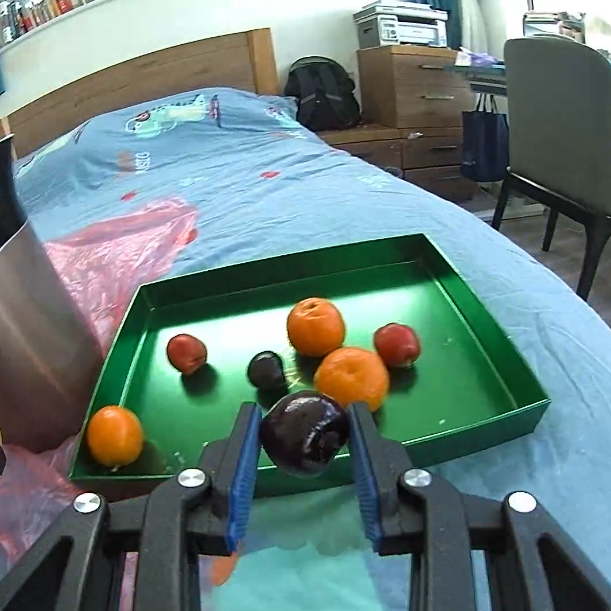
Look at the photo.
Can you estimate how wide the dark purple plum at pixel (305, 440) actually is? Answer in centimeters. 3
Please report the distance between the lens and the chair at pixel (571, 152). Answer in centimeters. 64
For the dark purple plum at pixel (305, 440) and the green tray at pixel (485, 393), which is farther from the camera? green tray
